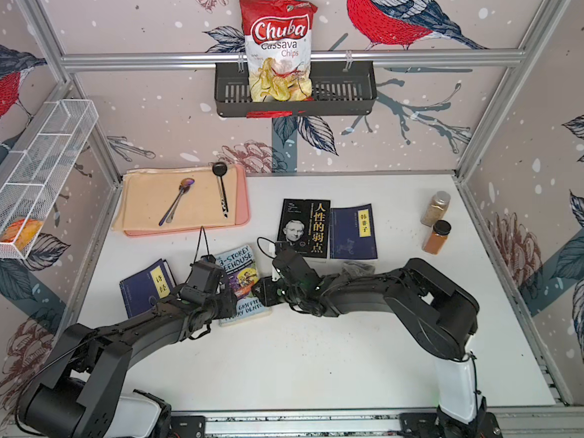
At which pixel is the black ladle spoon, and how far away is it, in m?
(219, 169), 1.230 m
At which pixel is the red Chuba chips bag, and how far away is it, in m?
(277, 32), 0.830 m
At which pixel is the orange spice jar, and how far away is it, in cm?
(434, 243), 99.5 cm
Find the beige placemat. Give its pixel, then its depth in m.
(171, 197), 1.168 m
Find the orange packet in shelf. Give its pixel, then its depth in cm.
(24, 232), 67.2 cm
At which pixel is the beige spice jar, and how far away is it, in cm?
(436, 208), 103.4 cm
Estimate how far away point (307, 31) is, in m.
0.829
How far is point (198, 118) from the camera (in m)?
1.112
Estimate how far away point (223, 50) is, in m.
0.972
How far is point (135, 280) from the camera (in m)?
0.962
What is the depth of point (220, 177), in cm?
122.6
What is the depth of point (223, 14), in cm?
89.5
